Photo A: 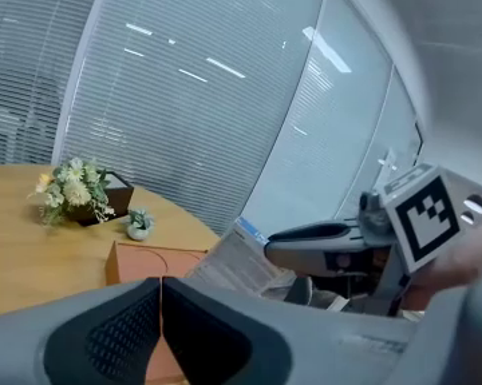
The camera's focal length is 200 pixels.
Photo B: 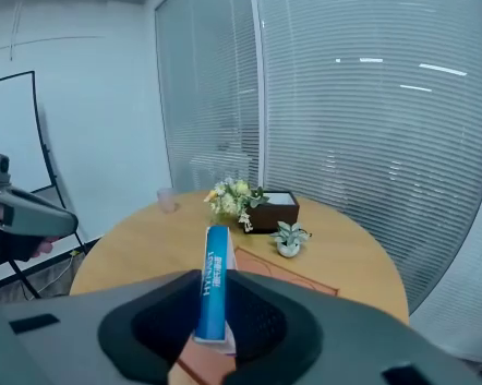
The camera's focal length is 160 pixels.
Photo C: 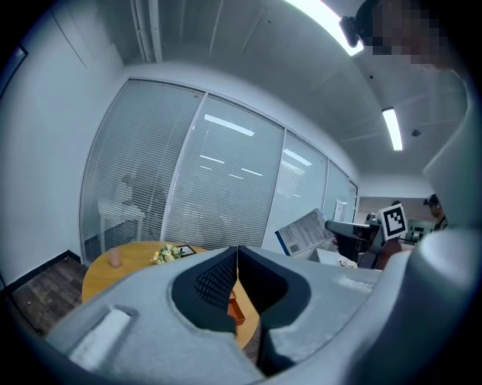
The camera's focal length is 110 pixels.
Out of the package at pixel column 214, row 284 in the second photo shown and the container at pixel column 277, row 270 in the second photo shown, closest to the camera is the package.
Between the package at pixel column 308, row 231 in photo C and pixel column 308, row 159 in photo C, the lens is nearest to the package at pixel column 308, row 231 in photo C.
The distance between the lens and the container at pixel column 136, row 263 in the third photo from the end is 35.2 centimetres.
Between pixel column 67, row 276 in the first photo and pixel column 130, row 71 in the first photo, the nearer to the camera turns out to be pixel column 67, row 276 in the first photo.
